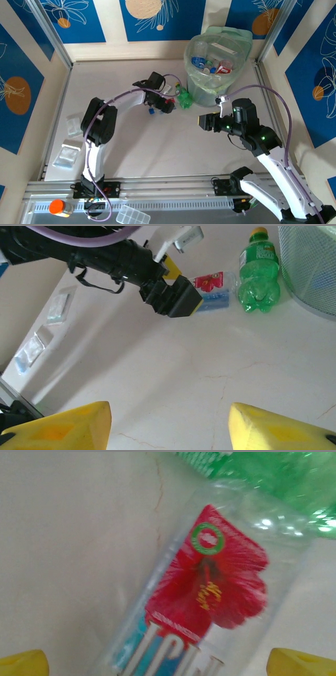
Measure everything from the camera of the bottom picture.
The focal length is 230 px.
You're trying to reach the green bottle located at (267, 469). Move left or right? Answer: The green bottle located at (267, 469)? right.
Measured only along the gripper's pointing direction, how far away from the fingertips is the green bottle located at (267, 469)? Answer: 4.2 cm.
